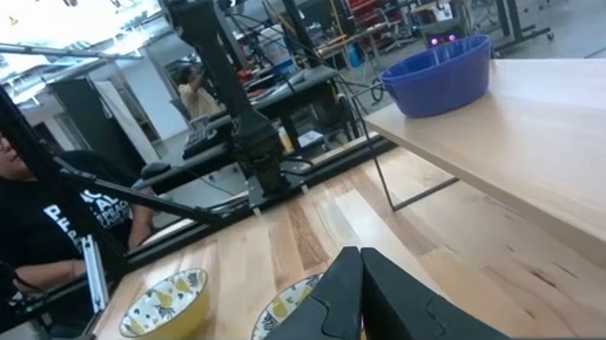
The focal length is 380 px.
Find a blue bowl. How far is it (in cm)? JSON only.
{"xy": [436, 81], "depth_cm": 36.7}
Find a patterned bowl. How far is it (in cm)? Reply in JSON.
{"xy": [175, 320], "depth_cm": 44.1}
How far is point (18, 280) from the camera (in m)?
0.772
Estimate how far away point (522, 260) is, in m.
0.374
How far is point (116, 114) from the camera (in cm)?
403.6
